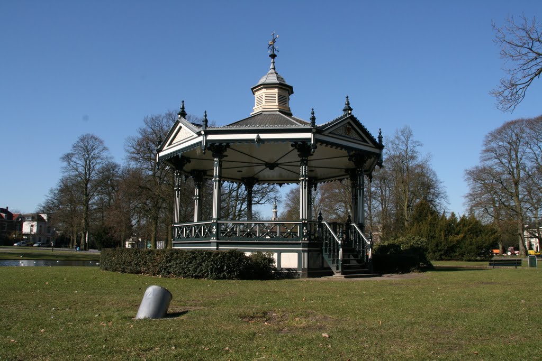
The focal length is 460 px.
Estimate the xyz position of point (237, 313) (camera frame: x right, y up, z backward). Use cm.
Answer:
(-60, -242, -843)

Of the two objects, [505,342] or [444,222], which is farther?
[444,222]

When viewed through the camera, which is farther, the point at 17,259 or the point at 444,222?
the point at 444,222

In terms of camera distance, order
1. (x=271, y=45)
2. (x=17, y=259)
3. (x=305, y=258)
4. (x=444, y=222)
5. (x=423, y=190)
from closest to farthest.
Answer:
(x=305, y=258)
(x=271, y=45)
(x=17, y=259)
(x=444, y=222)
(x=423, y=190)

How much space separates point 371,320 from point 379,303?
195 centimetres

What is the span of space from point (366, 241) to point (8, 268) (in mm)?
14702

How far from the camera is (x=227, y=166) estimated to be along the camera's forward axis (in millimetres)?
24109

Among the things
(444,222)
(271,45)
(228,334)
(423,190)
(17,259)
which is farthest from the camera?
(423,190)

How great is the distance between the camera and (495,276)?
57.1 feet

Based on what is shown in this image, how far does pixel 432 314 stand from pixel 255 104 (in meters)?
15.7

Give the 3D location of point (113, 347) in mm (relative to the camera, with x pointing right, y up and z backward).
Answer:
(-2026, -2152, -5961)

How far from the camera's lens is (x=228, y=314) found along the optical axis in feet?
27.4

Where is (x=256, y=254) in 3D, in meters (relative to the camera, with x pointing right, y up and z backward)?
(-0.50, -2.53, -15.83)

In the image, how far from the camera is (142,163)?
120 ft

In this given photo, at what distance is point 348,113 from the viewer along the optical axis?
18766 mm

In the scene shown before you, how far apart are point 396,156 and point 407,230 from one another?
934cm

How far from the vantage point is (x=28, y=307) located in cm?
894

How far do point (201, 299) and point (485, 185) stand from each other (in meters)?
40.2

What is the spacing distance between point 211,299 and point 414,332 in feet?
15.6

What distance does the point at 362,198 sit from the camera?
20.4 meters

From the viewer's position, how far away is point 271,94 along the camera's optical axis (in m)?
21.8

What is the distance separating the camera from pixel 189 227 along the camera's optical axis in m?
19.6

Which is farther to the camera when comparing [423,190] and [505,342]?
[423,190]
